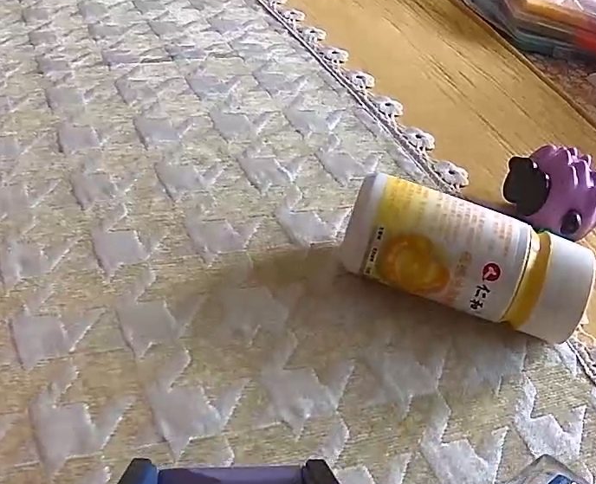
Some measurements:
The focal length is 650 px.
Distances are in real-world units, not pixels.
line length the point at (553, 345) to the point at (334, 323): 10.4 cm
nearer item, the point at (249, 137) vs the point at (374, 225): the point at (374, 225)
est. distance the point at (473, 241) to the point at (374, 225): 4.1 cm
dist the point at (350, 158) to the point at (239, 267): 10.9 cm
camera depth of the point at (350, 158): 36.0 cm
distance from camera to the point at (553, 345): 28.0 cm
